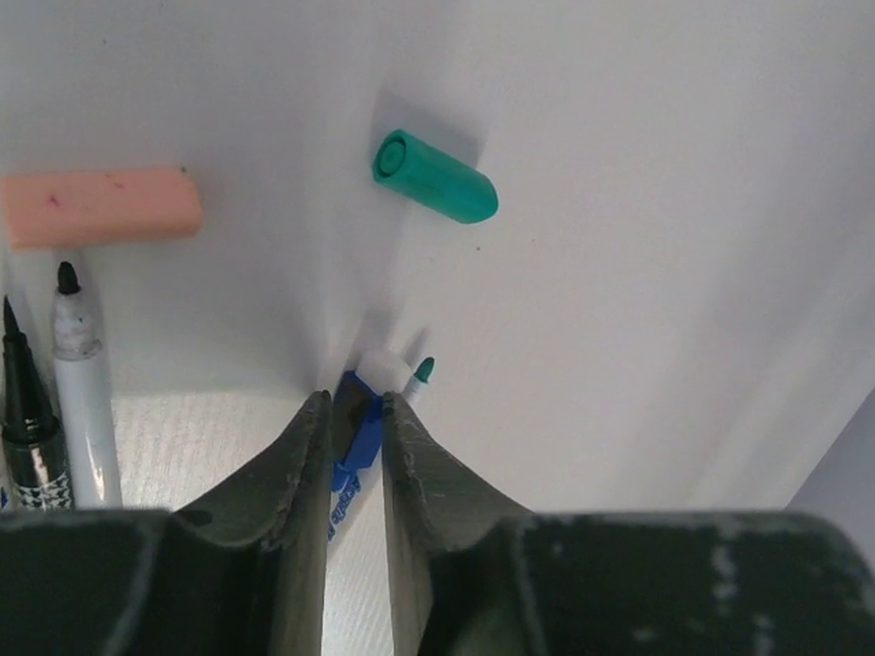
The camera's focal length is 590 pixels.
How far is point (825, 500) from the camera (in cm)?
58.5
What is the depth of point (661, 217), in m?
0.198
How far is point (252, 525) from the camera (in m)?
0.069
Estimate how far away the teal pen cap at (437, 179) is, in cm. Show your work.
Actual size ≈ 1.1 cm
Edges: (425, 204), (449, 156)
Size in pixels = √((449 - 425)² + (204 - 156)²) = 54 px
Distance = focal length × actual size / size in pixels = 590 × 1.1 / 54 = 12.0 cm
